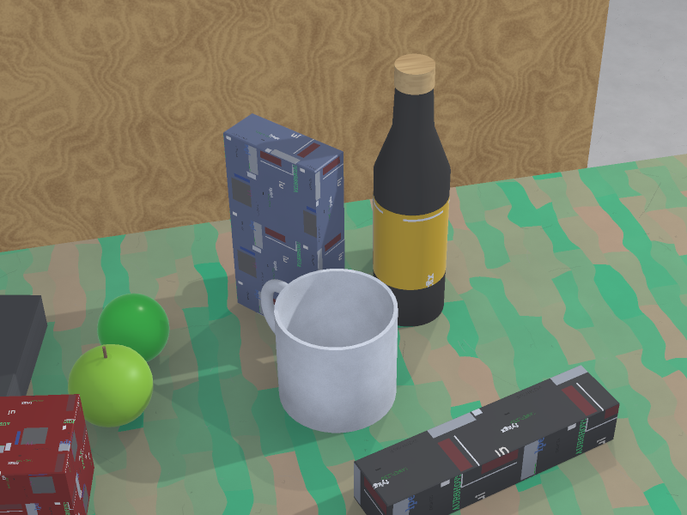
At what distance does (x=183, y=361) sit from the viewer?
39.76 inches

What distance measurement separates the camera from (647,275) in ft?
3.567

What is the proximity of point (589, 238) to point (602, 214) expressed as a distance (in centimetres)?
4.0

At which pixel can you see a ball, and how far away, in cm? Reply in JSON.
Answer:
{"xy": [135, 324], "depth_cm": 97.1}

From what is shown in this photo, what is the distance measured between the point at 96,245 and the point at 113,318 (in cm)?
17.0

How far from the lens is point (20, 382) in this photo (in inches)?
37.95

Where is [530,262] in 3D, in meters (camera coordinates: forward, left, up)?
(1.104, -0.164, -0.004)

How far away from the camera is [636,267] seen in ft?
3.597

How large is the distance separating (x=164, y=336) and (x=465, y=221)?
314mm

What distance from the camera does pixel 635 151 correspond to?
7.983 feet

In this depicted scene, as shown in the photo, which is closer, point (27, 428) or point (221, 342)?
point (27, 428)

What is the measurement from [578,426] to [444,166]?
8.65 inches

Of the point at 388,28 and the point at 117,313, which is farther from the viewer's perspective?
the point at 388,28

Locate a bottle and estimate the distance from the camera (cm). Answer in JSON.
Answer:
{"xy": [412, 198], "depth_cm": 95.7}

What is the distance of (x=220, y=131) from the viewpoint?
4.673 ft

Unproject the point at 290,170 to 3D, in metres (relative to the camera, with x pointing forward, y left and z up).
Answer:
(0.930, 0.039, 0.064)

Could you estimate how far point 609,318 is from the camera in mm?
1044

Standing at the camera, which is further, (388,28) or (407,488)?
(388,28)

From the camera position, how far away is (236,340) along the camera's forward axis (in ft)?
3.376
